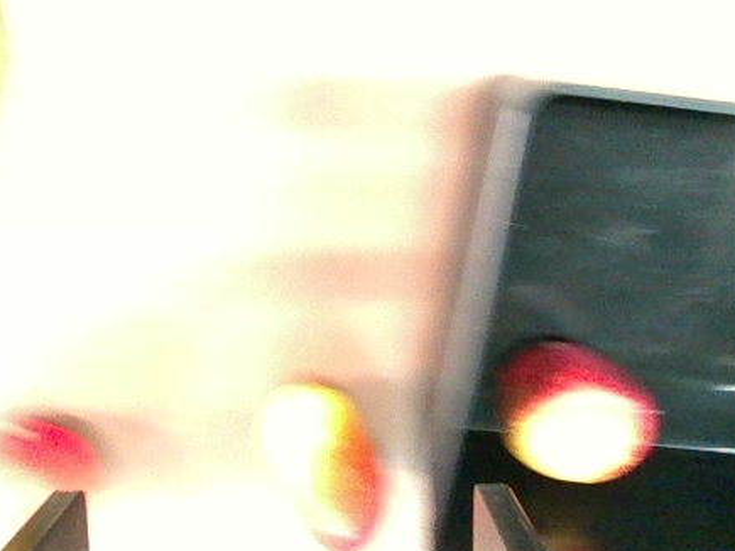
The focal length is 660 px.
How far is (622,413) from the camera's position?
361mm

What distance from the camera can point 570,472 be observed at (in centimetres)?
37.1

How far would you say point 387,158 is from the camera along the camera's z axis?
35.0cm

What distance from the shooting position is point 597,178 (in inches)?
14.24

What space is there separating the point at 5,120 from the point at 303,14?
16.4cm

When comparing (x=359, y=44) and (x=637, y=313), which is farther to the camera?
(x=637, y=313)

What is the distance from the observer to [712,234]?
1.246 feet

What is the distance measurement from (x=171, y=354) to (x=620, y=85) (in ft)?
0.961

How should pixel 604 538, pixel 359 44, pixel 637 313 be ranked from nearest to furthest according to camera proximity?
pixel 359 44, pixel 604 538, pixel 637 313

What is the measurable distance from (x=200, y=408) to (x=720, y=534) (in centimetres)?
31.3

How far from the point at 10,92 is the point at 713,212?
38.3 cm

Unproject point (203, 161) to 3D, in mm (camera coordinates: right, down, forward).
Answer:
(-88, -61, 343)

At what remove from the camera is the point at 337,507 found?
37.7 cm

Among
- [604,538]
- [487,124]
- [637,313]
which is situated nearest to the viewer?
[487,124]

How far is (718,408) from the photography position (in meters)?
0.434

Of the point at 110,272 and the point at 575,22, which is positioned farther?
the point at 110,272

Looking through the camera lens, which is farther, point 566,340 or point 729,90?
point 566,340

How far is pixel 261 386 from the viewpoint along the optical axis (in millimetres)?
406

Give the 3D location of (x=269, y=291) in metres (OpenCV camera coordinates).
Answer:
(-0.057, 0.009, 0.378)

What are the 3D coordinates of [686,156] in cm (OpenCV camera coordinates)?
(17.1, -6.4, 35.9)

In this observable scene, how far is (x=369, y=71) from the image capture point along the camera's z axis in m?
0.330

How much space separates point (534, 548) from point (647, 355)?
323 mm
